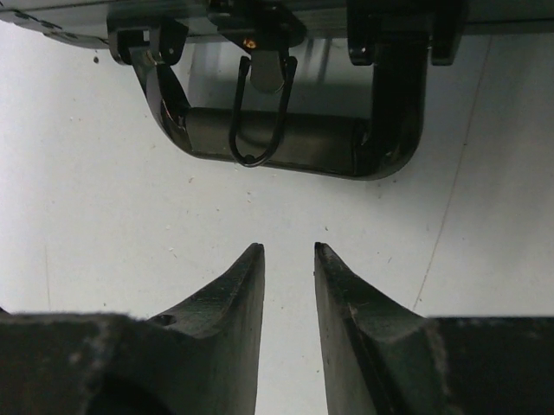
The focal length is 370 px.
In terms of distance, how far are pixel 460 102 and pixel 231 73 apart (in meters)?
0.115

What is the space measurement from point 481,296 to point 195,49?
19.0 centimetres

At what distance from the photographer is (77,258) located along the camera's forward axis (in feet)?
0.885

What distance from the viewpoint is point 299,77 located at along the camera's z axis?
180 mm

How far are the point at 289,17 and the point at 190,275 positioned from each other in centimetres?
14.7

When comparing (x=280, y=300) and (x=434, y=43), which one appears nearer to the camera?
(x=434, y=43)

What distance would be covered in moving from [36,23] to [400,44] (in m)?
0.192

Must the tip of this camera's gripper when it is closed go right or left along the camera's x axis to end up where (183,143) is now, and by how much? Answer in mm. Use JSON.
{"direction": "left", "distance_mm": 53}

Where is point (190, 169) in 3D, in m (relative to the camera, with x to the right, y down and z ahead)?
(-0.049, -0.022, 0.216)

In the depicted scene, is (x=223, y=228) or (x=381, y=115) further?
(x=223, y=228)

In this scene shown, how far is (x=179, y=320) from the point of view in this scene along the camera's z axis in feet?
0.246

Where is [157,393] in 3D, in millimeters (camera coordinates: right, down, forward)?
(-13, 21, 42)

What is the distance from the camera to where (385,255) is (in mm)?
164

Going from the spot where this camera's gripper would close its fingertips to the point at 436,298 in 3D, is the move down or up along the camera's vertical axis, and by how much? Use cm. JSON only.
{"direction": "down", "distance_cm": 2.1}

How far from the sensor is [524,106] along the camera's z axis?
136 mm

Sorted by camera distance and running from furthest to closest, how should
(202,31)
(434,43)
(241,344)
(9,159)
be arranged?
(9,159) > (202,31) > (434,43) > (241,344)

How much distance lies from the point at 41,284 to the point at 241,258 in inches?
9.63

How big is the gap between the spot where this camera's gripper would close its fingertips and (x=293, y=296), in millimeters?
47

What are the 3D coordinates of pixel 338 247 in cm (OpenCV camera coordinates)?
(2.9, 1.9, 17.4)

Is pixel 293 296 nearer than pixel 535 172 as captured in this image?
No

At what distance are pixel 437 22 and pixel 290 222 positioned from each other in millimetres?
107

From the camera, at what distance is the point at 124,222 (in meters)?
0.245

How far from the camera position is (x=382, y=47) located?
0.124m

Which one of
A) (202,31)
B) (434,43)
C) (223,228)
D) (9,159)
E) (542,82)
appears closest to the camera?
(434,43)

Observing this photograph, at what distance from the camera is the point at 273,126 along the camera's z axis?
0.163 m

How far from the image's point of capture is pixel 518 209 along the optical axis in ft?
0.454

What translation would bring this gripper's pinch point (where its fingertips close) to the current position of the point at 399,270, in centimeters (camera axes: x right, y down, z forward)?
(4.9, 1.0, 1.2)
